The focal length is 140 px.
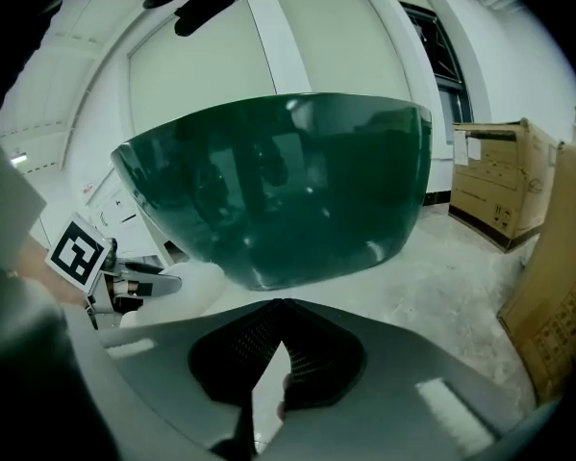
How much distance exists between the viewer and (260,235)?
0.36 meters

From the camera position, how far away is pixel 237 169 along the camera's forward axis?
0.889 ft

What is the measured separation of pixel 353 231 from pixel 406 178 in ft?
0.65

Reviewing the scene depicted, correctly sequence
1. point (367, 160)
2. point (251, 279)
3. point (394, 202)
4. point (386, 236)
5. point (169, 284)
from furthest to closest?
point (251, 279) → point (386, 236) → point (394, 202) → point (367, 160) → point (169, 284)

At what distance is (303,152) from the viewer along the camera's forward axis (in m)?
0.26

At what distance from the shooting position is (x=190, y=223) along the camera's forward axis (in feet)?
1.10

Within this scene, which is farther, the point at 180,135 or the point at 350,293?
the point at 350,293

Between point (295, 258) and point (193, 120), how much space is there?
41.1 centimetres

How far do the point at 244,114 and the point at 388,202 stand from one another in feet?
1.28

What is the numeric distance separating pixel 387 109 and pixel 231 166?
352mm

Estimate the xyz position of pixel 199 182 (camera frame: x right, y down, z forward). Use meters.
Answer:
(-0.191, -0.104, 0.278)

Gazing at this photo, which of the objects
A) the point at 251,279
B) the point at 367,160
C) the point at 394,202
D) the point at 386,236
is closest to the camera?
the point at 367,160

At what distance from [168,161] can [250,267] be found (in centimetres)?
35.3

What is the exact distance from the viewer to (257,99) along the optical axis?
207mm

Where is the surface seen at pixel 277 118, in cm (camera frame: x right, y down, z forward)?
(-1.8, -20.4, 22.7)

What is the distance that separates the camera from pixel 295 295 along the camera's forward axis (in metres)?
0.47

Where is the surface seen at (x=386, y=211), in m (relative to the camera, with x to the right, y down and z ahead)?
(0.266, -0.052, 0.352)

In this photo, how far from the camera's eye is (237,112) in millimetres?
214

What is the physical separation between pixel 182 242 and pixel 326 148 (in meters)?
0.46

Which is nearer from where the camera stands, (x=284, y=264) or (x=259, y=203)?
(x=259, y=203)

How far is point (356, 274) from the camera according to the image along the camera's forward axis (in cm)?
48.5

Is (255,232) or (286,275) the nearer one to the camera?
(255,232)

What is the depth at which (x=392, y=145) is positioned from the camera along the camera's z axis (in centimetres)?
26.1
